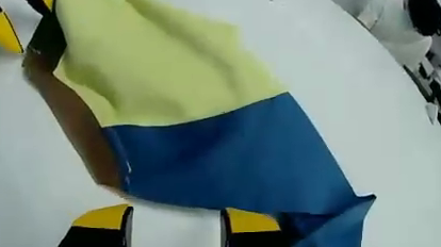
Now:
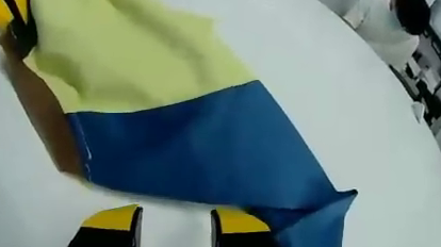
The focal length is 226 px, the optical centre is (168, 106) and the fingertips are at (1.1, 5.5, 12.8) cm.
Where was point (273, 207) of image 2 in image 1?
[298, 212]
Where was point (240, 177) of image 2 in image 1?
[268, 186]
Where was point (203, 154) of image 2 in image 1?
[235, 165]
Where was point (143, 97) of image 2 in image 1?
[178, 110]
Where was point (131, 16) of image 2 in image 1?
[158, 25]
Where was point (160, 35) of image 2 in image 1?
[188, 45]
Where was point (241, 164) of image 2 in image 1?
[270, 173]
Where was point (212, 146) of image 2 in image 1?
[244, 156]
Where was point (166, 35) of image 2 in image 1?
[194, 45]
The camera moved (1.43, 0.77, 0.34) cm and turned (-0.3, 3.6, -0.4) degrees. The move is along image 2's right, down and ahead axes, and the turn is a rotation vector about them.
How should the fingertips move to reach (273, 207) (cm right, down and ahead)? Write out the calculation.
Same point in image 1: (298, 212)
Lens distortion: too large to triangulate
Depth by eye: about 13.3 cm
Right of the camera: about 7.3 cm
Down from the camera: about 7.0 cm
From the fingertips = (right, down, depth) - fingertips = (7.3, 7.0, 13.3) - (1.1, 5.5, 12.8) = (6.2, 1.5, 0.5) cm
Would closing now pinch that exact spot? no
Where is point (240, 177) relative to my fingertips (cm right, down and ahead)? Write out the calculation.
Same point in image 1: (268, 186)
Lens distortion: too large to triangulate
Depth by eye: about 13.5 cm
Right of the camera: about 4.6 cm
Down from the camera: about 4.6 cm
From the fingertips = (right, down, depth) - fingertips = (4.6, 4.6, 13.5) - (1.1, 5.5, 12.8) = (3.5, -0.9, 0.7) cm
Would closing now pinch that exact spot? maybe
